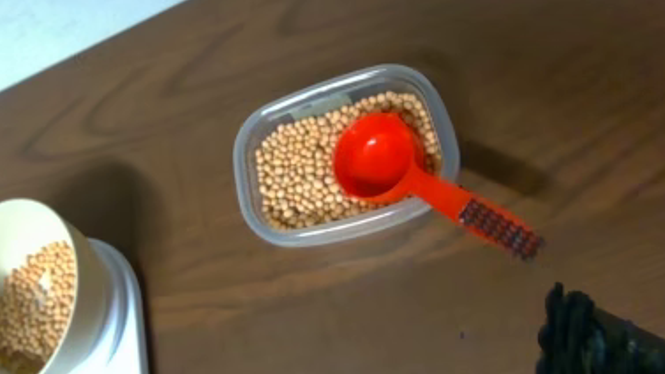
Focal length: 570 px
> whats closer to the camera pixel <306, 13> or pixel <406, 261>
pixel <406, 261>
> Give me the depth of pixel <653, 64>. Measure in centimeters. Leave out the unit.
44.7
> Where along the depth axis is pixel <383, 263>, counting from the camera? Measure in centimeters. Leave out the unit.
45.6
